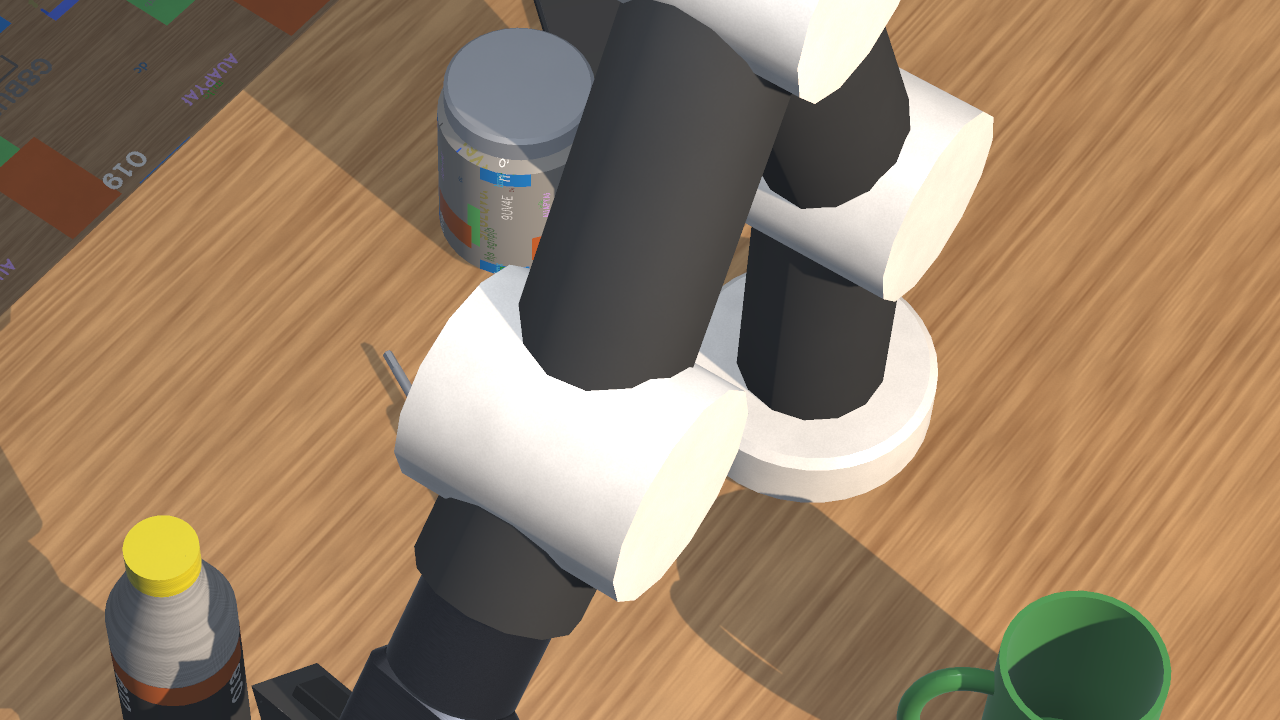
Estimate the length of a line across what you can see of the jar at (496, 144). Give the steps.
Real span: about 11.7 cm
Edge pixels: (459, 255), (535, 29)
Apparent span = sqrt((535 - 459)^2 + (255 - 29)^2) = 238 px
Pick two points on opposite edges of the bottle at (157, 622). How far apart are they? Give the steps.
Real span: about 5.2 cm
Edge pixels: (107, 629), (237, 613)
Apparent span = sqrt((237 - 107)^2 + (629 - 613)^2) = 131 px
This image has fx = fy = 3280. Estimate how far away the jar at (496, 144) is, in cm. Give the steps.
Distance from the camera = focal length * real span / apparent span = 3280 * 11.7 / 238 = 161.2 cm
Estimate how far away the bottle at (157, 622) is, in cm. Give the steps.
Distance from the camera = focal length * real span / apparent span = 3280 * 5.2 / 131 = 130.2 cm
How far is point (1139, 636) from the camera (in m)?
1.359
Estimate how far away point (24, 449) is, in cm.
150.6
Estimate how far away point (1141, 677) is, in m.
1.373
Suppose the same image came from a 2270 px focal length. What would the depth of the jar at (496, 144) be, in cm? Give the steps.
Distance from the camera = focal length * real span / apparent span = 2270 * 11.7 / 238 = 111.6 cm
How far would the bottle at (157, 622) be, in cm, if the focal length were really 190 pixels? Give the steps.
Distance from the camera = focal length * real span / apparent span = 190 * 5.2 / 131 = 7.5 cm
